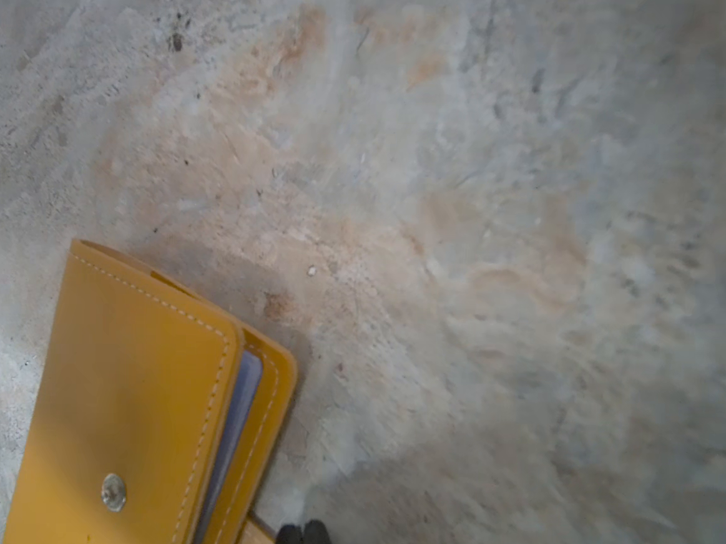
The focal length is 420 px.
pixel (223, 416) range from camera	3.4 inches.
d(pixel (223, 416), pixel (419, 157))	2.7 inches.
depth to pixel (244, 534)	3.8 inches.
